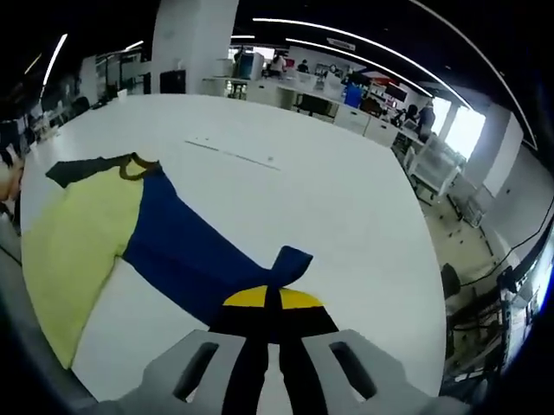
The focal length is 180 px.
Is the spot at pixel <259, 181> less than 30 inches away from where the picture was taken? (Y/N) Y
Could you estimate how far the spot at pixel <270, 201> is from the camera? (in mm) roughly 339 millimeters
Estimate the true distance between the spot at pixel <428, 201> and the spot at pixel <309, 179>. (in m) roughly 2.569 meters
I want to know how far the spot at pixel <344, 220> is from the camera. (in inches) roughly 13.3 inches
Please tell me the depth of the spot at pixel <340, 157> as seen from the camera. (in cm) roughly 54.8 centimeters
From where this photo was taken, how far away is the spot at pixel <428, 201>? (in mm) roughly 1891 millimeters
